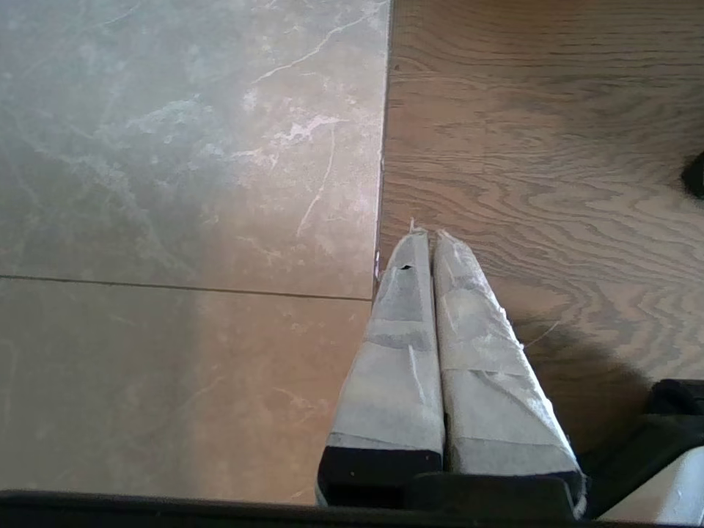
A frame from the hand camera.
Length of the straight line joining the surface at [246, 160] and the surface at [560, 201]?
Best guess: 39.3 centimetres.
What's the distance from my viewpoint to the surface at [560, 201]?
Somewhere near 55.5 centimetres.
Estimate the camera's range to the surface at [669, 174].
53.9 centimetres from the camera.
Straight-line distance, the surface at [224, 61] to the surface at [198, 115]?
roughly 7.7 centimetres
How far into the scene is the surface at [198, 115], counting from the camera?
The surface at [198, 115] sits about 60.8 centimetres away.
